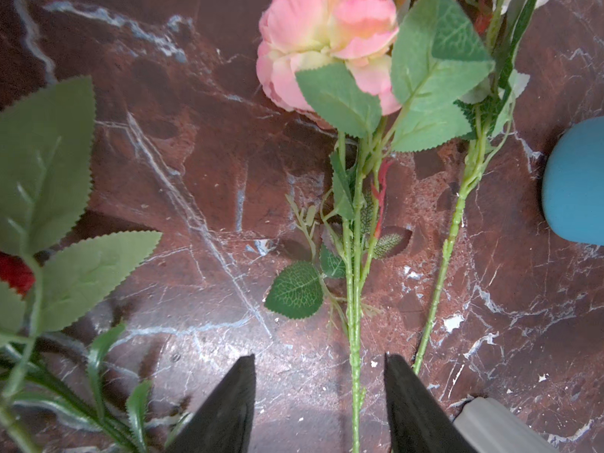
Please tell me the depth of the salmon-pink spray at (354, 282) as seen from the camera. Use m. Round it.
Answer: 0.16 m
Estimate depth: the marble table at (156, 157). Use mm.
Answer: 137 mm
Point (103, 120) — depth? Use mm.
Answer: 129 mm
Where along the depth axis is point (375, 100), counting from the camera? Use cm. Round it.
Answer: 11 cm
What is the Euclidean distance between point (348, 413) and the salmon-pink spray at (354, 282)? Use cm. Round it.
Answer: 11 cm
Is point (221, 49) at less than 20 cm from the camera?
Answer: yes
